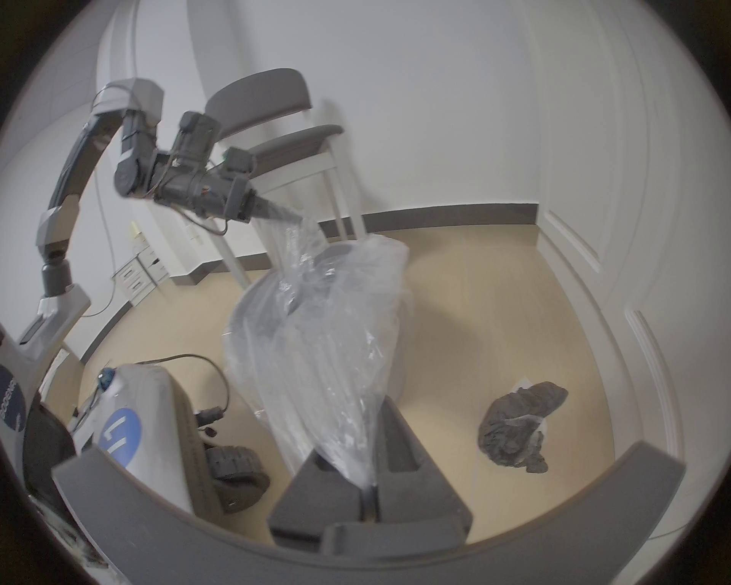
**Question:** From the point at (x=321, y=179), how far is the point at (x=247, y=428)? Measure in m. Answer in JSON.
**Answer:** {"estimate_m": 0.965}

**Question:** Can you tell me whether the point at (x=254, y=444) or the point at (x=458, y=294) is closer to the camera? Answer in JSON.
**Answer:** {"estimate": "point at (x=254, y=444)"}

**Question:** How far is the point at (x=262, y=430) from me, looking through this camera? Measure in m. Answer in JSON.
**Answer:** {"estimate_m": 0.322}

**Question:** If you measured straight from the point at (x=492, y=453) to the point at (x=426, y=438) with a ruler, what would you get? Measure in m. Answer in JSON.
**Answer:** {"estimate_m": 0.162}

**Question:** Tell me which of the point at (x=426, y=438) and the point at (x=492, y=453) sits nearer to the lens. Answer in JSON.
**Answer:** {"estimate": "point at (x=492, y=453)"}

